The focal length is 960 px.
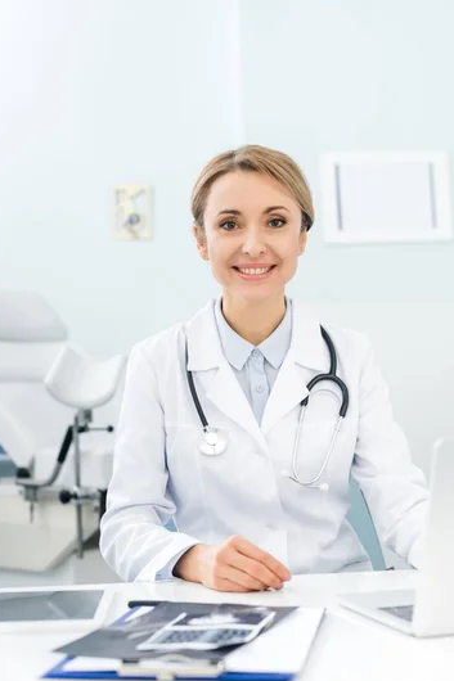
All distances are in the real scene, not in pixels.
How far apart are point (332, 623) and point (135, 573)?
0.45 metres

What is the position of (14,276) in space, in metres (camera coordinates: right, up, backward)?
(-0.81, 0.24, -3.65)

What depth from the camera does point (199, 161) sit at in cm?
365

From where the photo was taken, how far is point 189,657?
2.38ft

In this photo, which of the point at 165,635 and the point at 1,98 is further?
the point at 1,98

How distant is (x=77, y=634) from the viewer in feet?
2.86

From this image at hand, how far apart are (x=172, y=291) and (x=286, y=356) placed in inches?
84.2

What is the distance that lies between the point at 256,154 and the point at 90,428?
1.52 m

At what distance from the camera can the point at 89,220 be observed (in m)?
3.63

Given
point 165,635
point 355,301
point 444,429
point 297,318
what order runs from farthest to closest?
1. point 355,301
2. point 444,429
3. point 297,318
4. point 165,635

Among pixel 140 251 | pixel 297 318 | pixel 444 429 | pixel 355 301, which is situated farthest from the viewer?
pixel 140 251

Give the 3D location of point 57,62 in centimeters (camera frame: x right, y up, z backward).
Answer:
(-65, 107, -367)

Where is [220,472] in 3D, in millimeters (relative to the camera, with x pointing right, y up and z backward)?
(-10, -196, -1424)

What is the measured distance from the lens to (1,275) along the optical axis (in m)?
3.65

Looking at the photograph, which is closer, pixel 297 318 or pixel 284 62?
pixel 297 318

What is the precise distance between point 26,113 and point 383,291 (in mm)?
1616

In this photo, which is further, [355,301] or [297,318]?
[355,301]

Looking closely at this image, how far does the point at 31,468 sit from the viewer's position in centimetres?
302

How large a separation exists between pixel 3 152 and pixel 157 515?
8.46 feet

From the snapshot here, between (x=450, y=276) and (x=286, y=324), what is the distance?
5.11 ft

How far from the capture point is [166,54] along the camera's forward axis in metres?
3.65

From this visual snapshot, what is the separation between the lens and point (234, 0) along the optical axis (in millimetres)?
3500

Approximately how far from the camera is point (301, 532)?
145 cm
